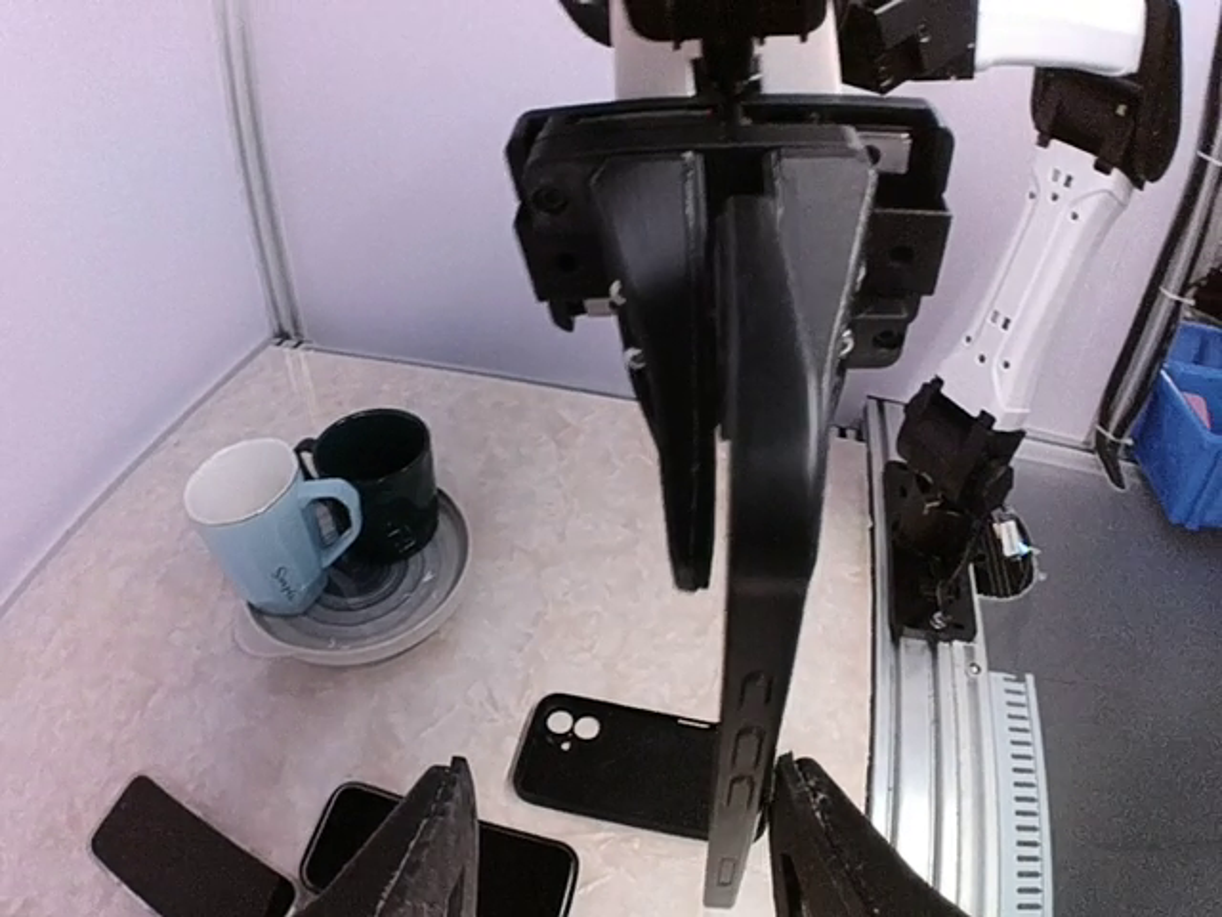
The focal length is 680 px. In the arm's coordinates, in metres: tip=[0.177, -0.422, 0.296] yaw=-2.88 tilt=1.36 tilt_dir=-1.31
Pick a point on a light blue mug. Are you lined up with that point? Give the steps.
Light blue mug: pixel (268, 518)
Spot straight below the gripper: below the image
Offset right in the image ≈ -0.210 m
Offset up in the image ≈ 0.233 m
Image right, in the arm's axes = (cos(yaw), sin(yaw)) = (cos(-2.88), sin(-2.88)) = (-0.966, -0.259)
Image up, in the arm's axes = (-sin(yaw), cos(yaw)) = (0.259, -0.966)
Move = offset right × image right + offset up × image up = -0.210 × (-0.966, -0.259) + 0.233 × (0.259, -0.966) = (0.263, -0.171) m
Target = tip + move = (0.177, -0.422) + (0.263, -0.171) = (0.440, -0.593) m
Distance to move = √(0.263² + (-0.171)²) = 0.314 m
Lined up (within 0.02 m)? 0.314 ≥ 0.02, so no
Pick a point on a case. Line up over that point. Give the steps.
Case: pixel (640, 768)
Spot straight below the gripper: below the image
Offset right in the image ≈ 0.020 m
Offset up in the image ≈ 0.140 m
Image right, in the arm's axes = (cos(yaw), sin(yaw)) = (cos(-2.88), sin(-2.88)) = (-0.966, -0.259)
Image up, in the arm's axes = (-sin(yaw), cos(yaw)) = (0.259, -0.966)
Move = offset right × image right + offset up × image up = 0.020 × (-0.966, -0.259) + 0.140 × (0.259, -0.966) = (0.017, -0.140) m
Target = tip + move = (0.177, -0.422) + (0.017, -0.140) = (0.194, -0.562) m
Distance to move = √(0.017² + (-0.140)²) = 0.141 m
Already lined up (within 0.02 m)? 0.141 ≥ 0.02, so no
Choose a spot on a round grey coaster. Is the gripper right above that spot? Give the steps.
Round grey coaster: pixel (392, 604)
Spot straight below the gripper: below the image
Offset right in the image ≈ -0.155 m
Offset up in the image ≈ 0.257 m
Image right, in the arm's axes = (cos(yaw), sin(yaw)) = (cos(-2.88), sin(-2.88)) = (-0.966, -0.259)
Image up, in the arm's axes = (-sin(yaw), cos(yaw)) = (0.259, -0.966)
Move = offset right × image right + offset up × image up = -0.155 × (-0.966, -0.259) + 0.257 × (0.259, -0.966) = (0.216, -0.208) m
Target = tip + move = (0.177, -0.422) + (0.216, -0.208) = (0.393, -0.630) m
Distance to move = √(0.216² + (-0.208)²) = 0.300 m
Lined up (within 0.02 m)? 0.300 ≥ 0.02, so no
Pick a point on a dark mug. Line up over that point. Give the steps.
Dark mug: pixel (379, 484)
Spot straight below the gripper: below the image
Offset right in the image ≈ -0.153 m
Offset up in the image ≈ 0.290 m
Image right, in the arm's axes = (cos(yaw), sin(yaw)) = (cos(-2.88), sin(-2.88)) = (-0.966, -0.259)
Image up, in the arm's axes = (-sin(yaw), cos(yaw)) = (0.259, -0.966)
Move = offset right × image right + offset up × image up = -0.153 × (-0.966, -0.259) + 0.290 × (0.259, -0.966) = (0.223, -0.241) m
Target = tip + move = (0.177, -0.422) + (0.223, -0.241) = (0.400, -0.663) m
Distance to move = √(0.223² + (-0.241)²) = 0.328 m
Already lined up (within 0.02 m)? 0.328 ≥ 0.02, so no
